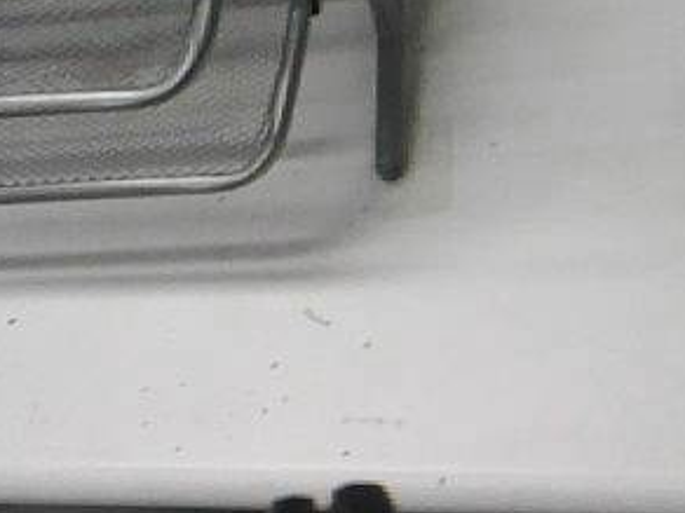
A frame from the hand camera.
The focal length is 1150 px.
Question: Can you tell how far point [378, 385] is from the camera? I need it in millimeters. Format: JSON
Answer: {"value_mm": 372}

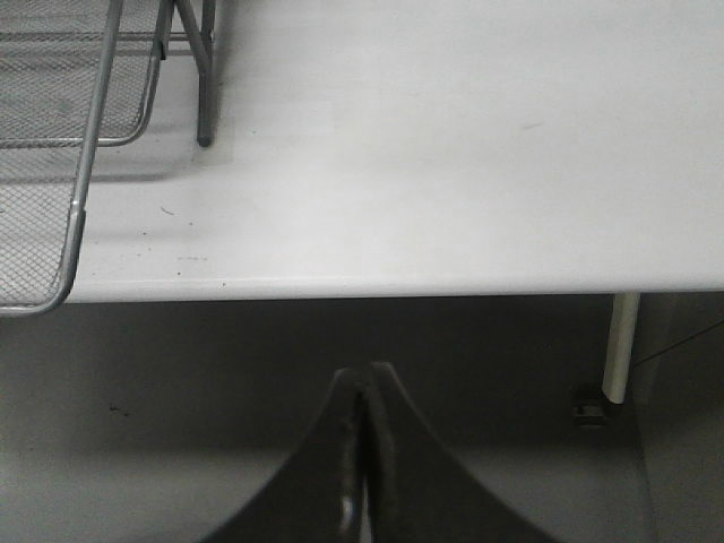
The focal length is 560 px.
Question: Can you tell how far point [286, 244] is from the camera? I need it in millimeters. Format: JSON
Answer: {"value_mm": 388}

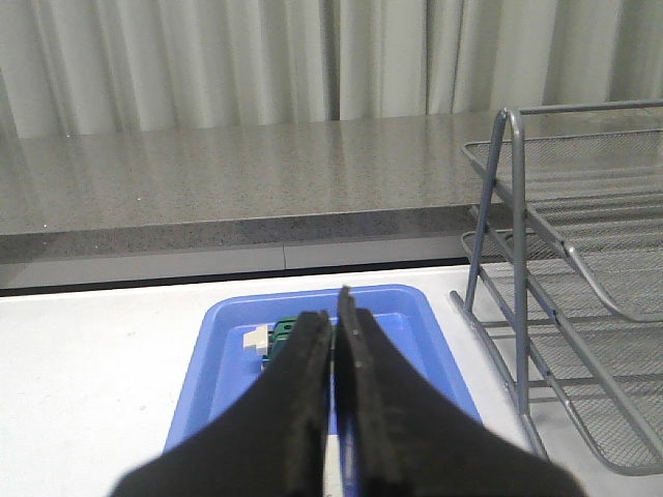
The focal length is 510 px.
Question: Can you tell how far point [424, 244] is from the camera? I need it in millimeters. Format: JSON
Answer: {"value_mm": 734}

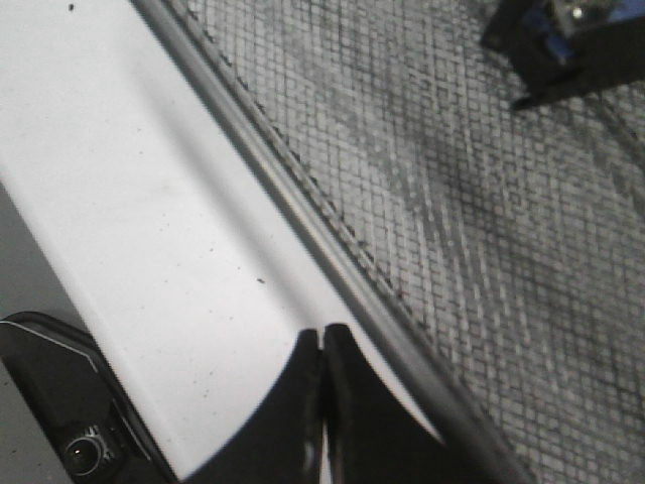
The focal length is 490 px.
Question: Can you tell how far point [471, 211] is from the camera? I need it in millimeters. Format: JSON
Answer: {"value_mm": 194}

